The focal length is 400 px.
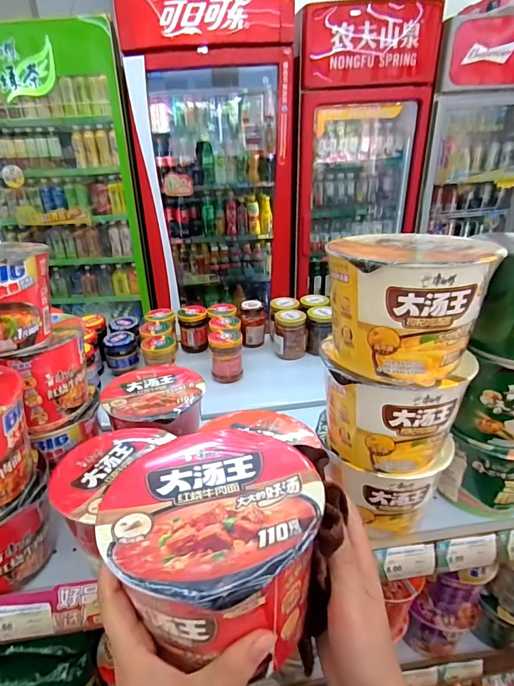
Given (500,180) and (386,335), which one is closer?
(386,335)

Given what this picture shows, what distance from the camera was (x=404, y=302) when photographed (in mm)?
336

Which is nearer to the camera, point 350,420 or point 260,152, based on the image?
point 350,420

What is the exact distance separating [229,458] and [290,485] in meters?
0.055

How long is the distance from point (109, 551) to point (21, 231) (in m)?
2.648

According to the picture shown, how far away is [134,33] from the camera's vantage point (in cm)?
189.5

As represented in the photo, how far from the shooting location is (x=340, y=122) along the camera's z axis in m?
2.186

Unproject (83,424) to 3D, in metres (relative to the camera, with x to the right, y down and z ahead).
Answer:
(-0.232, 0.110, 0.519)

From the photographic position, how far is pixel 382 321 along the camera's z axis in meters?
0.350

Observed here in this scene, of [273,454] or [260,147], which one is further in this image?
[260,147]

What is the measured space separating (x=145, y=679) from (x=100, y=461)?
0.246 m

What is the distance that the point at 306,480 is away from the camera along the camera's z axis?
26.9cm

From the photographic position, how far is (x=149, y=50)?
74.43 inches

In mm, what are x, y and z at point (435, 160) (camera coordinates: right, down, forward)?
(968, -994, 2352)

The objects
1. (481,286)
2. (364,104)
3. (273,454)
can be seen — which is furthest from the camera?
(364,104)

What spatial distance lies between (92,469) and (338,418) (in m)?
0.270

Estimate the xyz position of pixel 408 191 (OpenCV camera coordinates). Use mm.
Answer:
(856, -859, 2429)

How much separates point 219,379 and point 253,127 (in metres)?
1.834

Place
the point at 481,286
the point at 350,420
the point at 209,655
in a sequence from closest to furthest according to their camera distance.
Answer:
the point at 209,655 < the point at 481,286 < the point at 350,420

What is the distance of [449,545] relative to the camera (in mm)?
469

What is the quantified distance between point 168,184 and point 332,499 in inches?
83.83

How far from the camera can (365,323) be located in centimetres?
36.1

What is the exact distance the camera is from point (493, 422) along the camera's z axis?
447 mm
